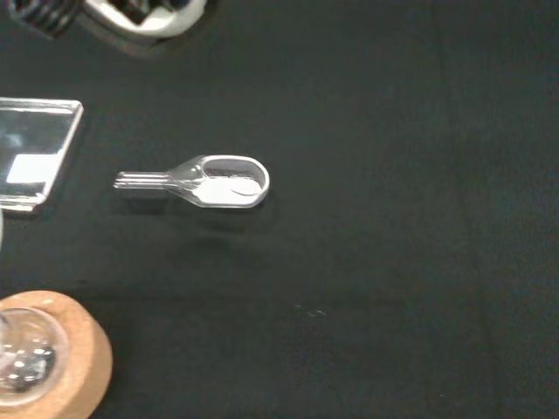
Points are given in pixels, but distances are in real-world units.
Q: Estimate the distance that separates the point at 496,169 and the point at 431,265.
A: The real-world distance between the point at 496,169 and the point at 431,265 is approximately 93 mm.
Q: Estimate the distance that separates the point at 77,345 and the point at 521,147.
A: The real-world distance between the point at 77,345 and the point at 521,147 is approximately 320 mm.
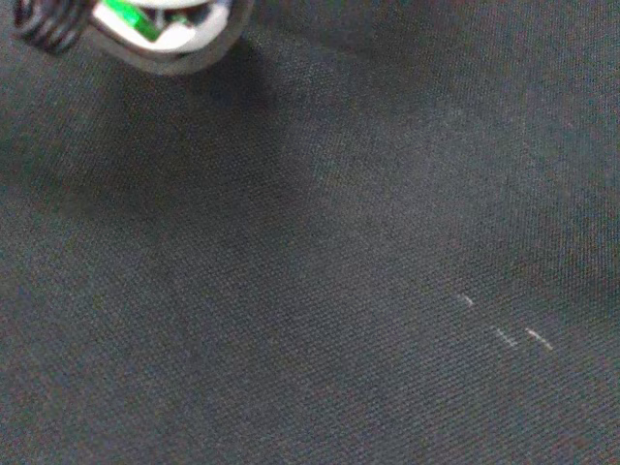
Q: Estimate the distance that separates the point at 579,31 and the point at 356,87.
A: The real-world distance between the point at 579,31 and the point at 356,87 is approximately 60 mm.
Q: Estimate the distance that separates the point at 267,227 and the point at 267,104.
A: The real-world distance between the point at 267,227 and the point at 267,104 is approximately 29 mm.
